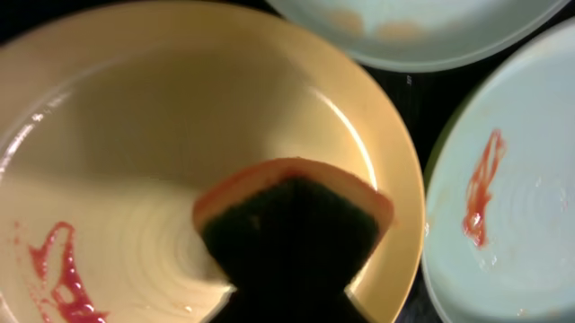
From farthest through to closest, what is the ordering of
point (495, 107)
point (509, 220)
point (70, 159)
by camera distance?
1. point (509, 220)
2. point (495, 107)
3. point (70, 159)

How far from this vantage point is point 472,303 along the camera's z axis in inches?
6.68

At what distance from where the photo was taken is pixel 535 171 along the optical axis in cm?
16.3

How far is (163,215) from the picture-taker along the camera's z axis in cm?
11.7

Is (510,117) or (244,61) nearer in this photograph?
(244,61)

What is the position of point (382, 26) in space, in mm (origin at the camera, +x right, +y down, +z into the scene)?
(38, -56, 119)

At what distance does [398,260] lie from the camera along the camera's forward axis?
0.465 feet

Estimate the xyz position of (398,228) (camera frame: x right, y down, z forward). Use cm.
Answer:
(5.2, 3.2, 14.0)

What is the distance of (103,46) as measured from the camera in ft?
0.30

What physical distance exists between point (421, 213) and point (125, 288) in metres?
0.13

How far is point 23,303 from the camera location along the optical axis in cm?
11.0

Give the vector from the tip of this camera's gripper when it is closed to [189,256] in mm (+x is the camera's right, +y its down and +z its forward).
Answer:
(-42, 7, 29)

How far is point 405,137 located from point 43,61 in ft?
0.41

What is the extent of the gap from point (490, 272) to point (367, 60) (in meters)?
0.15

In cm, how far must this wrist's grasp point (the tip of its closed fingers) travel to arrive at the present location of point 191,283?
5.7

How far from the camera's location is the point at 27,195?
10.1 cm

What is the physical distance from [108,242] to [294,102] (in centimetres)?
9.2

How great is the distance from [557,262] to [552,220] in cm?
3.1

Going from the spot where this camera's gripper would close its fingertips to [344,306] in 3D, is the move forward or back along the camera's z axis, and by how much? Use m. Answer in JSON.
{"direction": "back", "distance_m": 0.035}

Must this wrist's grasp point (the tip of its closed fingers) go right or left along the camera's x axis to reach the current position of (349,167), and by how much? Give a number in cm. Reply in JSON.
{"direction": "right", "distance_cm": 2.8}

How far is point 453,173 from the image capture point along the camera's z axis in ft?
0.49

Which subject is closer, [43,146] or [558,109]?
[43,146]

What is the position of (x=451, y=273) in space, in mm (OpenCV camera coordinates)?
(91, 63, 164)

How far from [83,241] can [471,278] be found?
198 mm

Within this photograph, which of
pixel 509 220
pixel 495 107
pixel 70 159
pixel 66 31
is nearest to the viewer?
pixel 66 31

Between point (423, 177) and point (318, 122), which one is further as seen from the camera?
point (423, 177)

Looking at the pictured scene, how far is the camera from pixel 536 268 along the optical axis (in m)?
0.18
